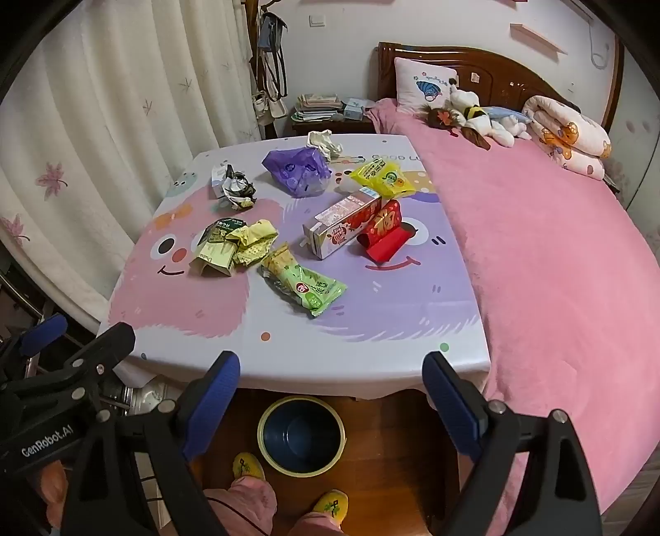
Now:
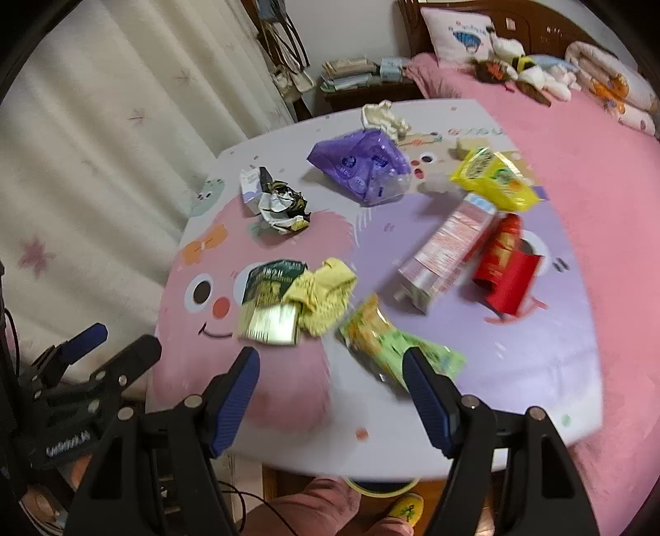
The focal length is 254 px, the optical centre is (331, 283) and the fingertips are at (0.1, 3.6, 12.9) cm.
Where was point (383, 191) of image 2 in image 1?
[308, 187]
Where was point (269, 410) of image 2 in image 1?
[199, 321]
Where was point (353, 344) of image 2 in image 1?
[267, 272]
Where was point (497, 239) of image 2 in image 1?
[378, 214]
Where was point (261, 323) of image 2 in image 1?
[208, 252]
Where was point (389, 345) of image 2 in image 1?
[291, 272]
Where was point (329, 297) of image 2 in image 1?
[257, 245]
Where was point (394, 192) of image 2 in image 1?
[316, 188]
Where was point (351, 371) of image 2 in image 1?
[264, 293]
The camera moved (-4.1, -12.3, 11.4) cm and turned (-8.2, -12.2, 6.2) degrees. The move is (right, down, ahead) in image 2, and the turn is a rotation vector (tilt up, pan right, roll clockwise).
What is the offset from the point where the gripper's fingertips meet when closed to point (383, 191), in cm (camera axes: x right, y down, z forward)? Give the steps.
In image 1: (308, 187)
Lens distortion: small
Corrected for the turn = (308, 187) rotated by (8.2, 12.2, -6.2) degrees = (350, 143)
Parallax in y = 143 - 191 = -48 px
Pixels from centre = 143 - 283 = -140 px
Depth = (focal length · move down - pixels from centre · move ahead) / parallax = (254 · (-12.3) - (-140) · 11.4) / (-48) = (-3124.2 - (-1596)) / (-48) = -1528.2 / (-48) = 31.8 cm
Right of the camera ≈ 6.9 cm
Down from the camera ≈ -12.2 cm
Offset = (right, down, depth) - fingertips = (6.9, -12.2, 31.8) - (0.1, 3.6, 12.9) = (6.8, -15.8, 18.9) cm
Between the fingers? no
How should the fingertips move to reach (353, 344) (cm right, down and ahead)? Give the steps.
In image 1: (267, 272)
Lens distortion: small
Corrected for the turn = (267, 272) rotated by (8.2, 12.2, -6.2) degrees = (319, 240)
Parallax in y = 240 - 344 = -104 px
Pixels from centre = 240 - 283 = -43 px
Depth = (focal length · move down - pixels from centre · move ahead) / parallax = (254 · (-12.3) - (-43) · 11.4) / (-104) = (-3124.2 - (-490.2)) / (-104) = -2634 / (-104) = 25.3 cm
Right of the camera ≈ 2.3 cm
Down from the camera ≈ 6.2 cm
Offset = (right, down, depth) - fingertips = (2.3, 6.2, 25.3) - (0.1, 3.6, 12.9) = (2.2, 2.6, 12.4) cm
Between the fingers? no
